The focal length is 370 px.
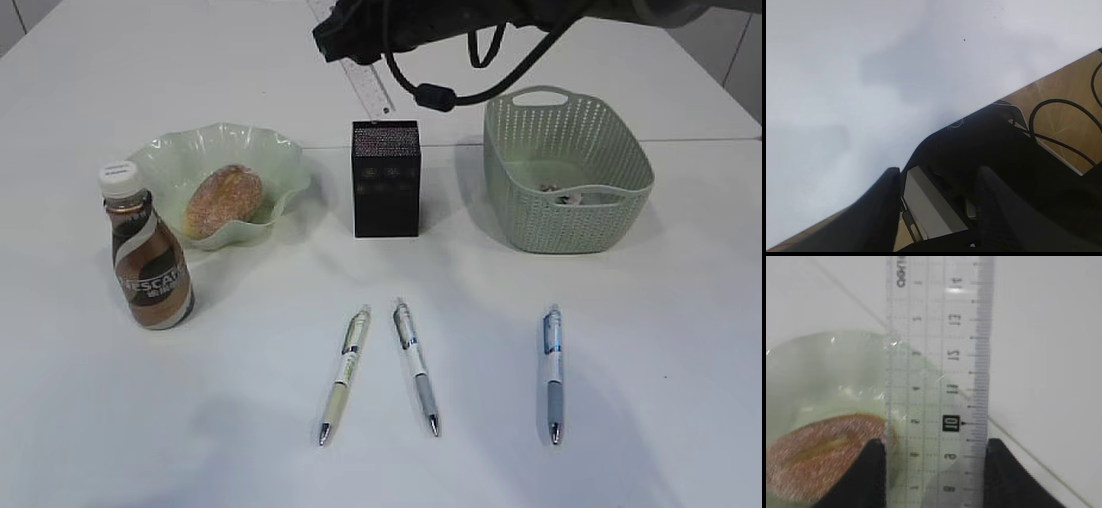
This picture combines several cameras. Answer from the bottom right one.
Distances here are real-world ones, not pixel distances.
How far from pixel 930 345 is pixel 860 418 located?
23.3 centimetres

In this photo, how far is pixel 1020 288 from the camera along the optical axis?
0.565 metres

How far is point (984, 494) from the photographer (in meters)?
0.108

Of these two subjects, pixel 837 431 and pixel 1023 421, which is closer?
pixel 837 431

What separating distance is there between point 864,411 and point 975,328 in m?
0.310

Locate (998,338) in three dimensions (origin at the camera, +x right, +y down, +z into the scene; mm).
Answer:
(86, -58, 493)

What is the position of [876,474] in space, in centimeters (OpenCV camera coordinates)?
(-1.4, 2.3, 9.4)

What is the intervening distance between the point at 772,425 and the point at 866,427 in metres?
0.111

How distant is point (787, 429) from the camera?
1.243 ft

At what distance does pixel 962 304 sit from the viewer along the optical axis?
0.103 metres

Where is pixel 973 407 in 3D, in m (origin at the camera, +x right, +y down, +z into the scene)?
(0.012, 0.008, 0.109)

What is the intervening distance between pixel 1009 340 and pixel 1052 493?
20.7 cm

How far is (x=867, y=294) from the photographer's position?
53.5 centimetres

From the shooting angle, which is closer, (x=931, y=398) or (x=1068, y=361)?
(x=931, y=398)

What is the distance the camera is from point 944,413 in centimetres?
10.9

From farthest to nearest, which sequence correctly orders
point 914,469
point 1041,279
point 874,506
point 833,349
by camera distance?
point 1041,279 > point 833,349 > point 914,469 > point 874,506

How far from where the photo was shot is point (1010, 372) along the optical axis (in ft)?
1.492

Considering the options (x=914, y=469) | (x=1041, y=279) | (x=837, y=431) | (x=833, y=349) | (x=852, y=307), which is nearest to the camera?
(x=914, y=469)

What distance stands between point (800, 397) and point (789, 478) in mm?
114

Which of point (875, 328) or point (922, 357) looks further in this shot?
point (875, 328)

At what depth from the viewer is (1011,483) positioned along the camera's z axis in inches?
3.50

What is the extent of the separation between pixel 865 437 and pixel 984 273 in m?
0.240

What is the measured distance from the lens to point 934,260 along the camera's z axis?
4.01 inches
